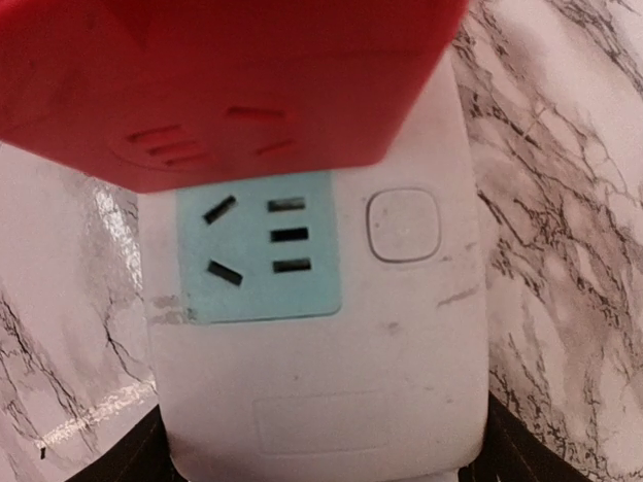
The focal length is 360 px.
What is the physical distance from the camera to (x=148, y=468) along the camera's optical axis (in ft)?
0.22

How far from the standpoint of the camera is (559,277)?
100 millimetres

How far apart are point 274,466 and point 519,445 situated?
0.06 metres

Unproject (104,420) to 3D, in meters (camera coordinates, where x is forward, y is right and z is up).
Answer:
(0.103, -0.079, -0.067)

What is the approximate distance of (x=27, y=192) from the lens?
10.8cm

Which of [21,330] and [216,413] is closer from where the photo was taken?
[216,413]

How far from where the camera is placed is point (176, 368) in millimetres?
73

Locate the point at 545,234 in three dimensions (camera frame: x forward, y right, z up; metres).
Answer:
(0.101, 0.073, 0.002)

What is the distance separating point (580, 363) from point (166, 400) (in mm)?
131

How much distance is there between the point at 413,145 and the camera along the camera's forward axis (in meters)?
0.07

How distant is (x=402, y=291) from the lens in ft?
0.24

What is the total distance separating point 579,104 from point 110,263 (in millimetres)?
177

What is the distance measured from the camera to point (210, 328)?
7.3cm

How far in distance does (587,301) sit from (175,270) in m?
0.13

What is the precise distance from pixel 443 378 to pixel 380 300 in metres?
0.02

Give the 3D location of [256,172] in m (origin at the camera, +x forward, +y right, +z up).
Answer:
(0.071, -0.013, 0.014)

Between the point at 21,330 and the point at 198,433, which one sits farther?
the point at 21,330

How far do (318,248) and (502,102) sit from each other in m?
0.08

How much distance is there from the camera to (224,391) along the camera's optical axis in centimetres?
7.2

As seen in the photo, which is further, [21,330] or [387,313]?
[21,330]

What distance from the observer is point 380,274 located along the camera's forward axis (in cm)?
7.3
